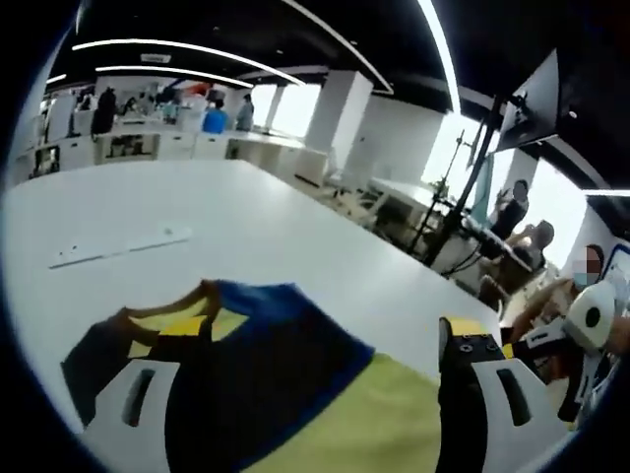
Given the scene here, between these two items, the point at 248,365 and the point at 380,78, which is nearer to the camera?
the point at 248,365

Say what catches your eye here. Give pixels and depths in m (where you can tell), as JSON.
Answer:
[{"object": "thin white strip", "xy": [118, 246]}, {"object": "collar", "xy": [167, 315], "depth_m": 0.166}]

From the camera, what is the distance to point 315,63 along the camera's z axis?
348.2 cm

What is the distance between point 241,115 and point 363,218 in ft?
9.94

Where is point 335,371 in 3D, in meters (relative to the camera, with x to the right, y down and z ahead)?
(0.012, 0.144, 0.185)

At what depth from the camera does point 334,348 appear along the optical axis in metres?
0.21

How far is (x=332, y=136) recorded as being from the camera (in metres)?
3.70

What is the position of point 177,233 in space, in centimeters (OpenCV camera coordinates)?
(-25.5, 0.0, 30.1)

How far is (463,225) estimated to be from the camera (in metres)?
0.63

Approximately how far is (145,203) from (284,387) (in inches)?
17.87

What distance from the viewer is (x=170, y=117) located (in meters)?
3.46

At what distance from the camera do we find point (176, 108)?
346.7 cm

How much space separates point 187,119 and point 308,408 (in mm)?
2379

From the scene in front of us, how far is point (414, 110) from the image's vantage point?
359.0 centimetres

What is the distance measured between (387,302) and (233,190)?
48.9cm

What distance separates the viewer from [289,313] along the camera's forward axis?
0.776 ft

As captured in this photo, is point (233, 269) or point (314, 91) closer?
point (233, 269)

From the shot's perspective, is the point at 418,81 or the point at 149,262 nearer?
the point at 149,262
